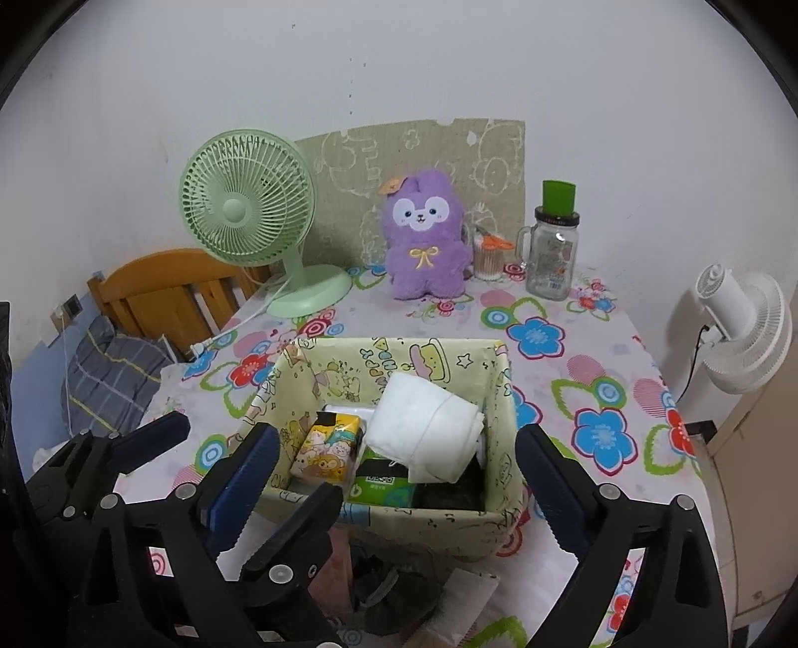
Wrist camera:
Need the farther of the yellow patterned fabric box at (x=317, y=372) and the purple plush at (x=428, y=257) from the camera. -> purple plush
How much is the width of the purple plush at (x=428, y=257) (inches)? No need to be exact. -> 5
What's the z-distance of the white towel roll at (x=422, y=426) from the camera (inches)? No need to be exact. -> 9
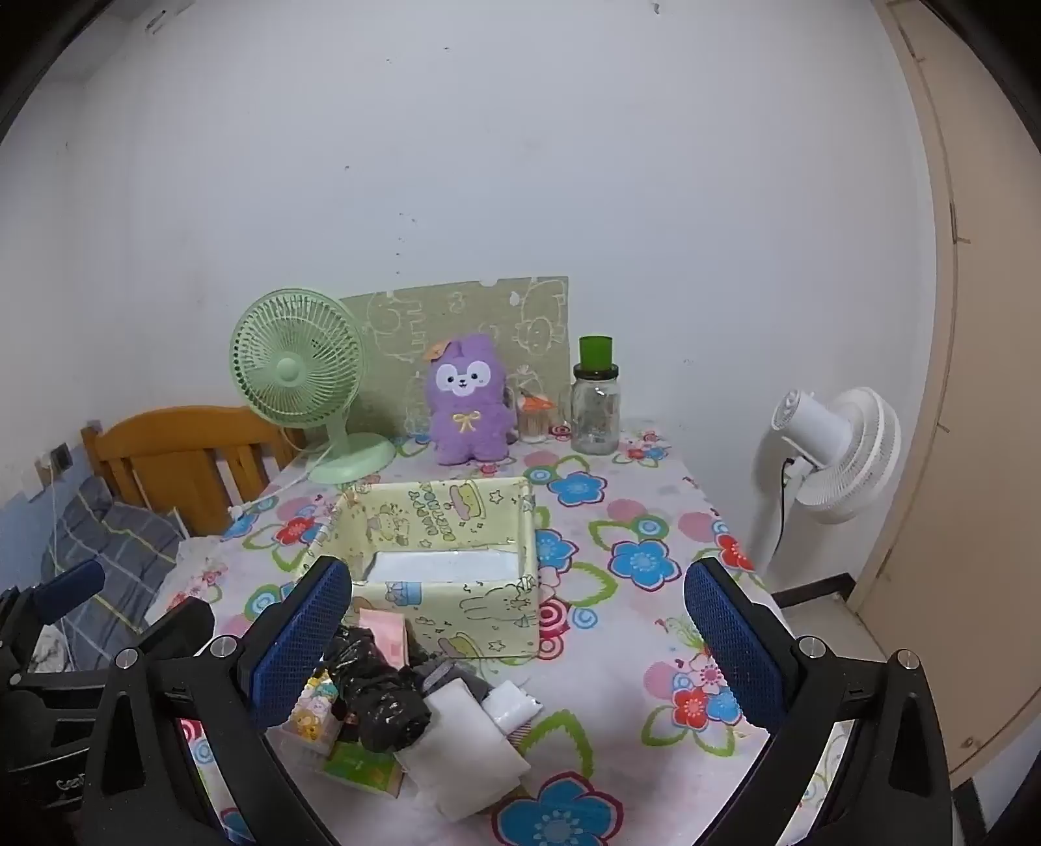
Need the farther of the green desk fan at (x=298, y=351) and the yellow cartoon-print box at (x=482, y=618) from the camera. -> green desk fan
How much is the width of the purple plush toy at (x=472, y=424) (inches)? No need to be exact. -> 5
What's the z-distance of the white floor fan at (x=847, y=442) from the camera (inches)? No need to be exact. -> 22
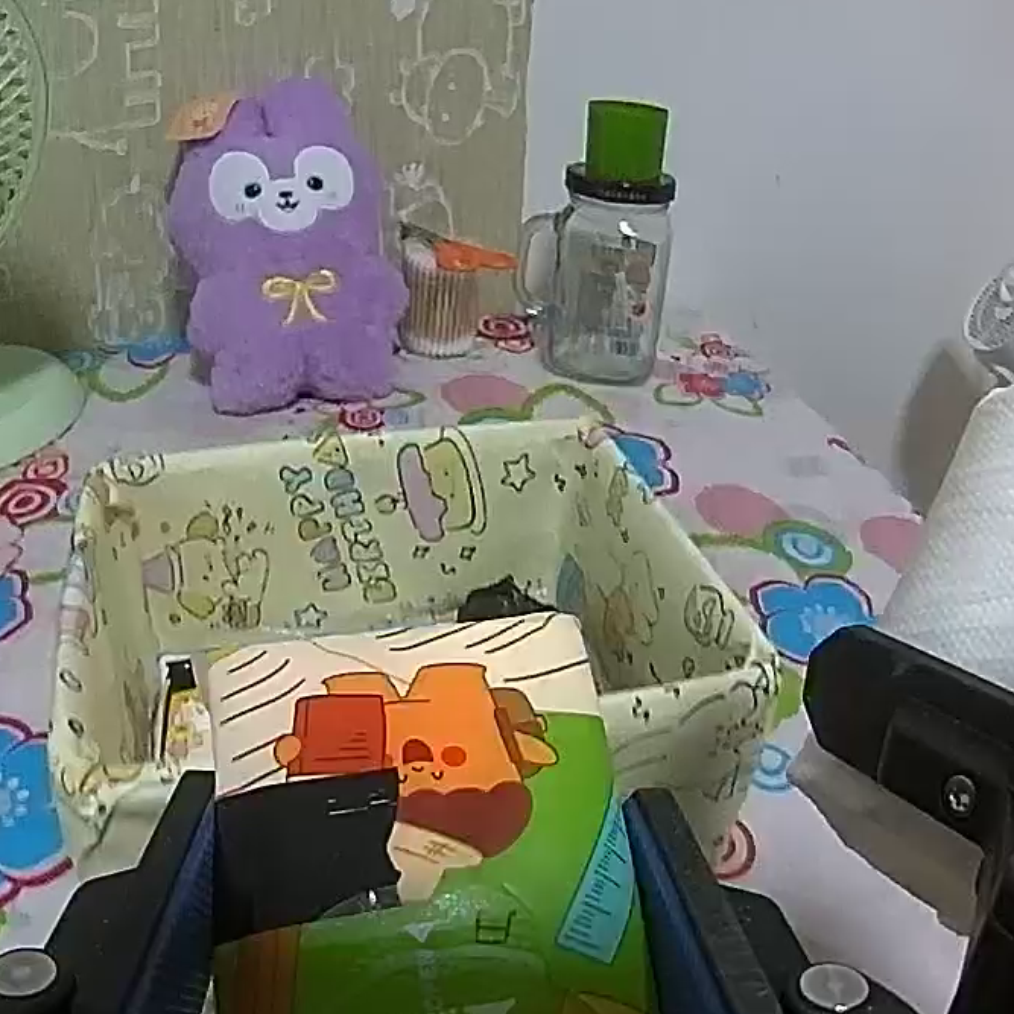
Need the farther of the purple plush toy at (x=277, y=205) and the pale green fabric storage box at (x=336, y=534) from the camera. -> purple plush toy
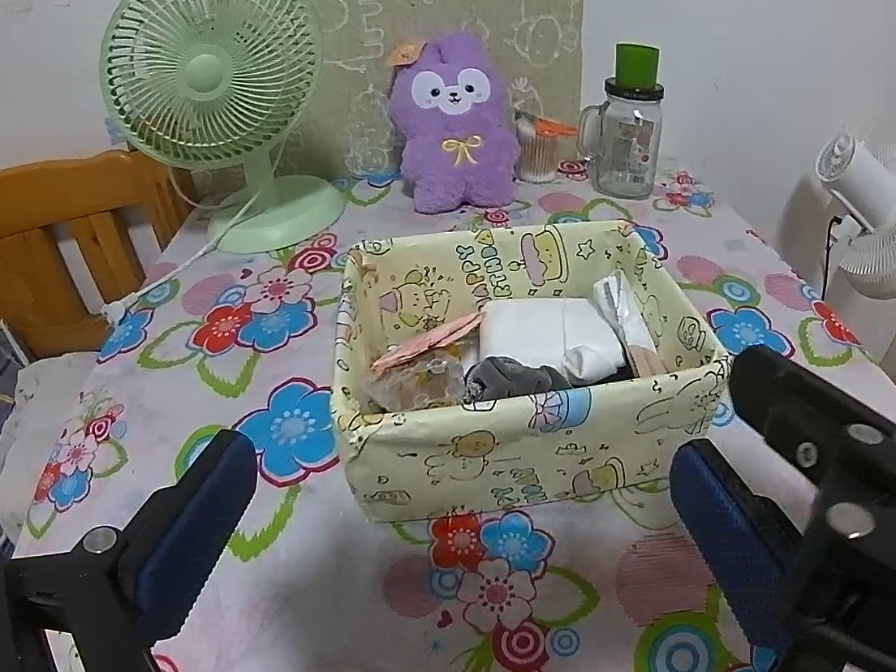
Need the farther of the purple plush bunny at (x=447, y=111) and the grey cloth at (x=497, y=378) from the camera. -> purple plush bunny
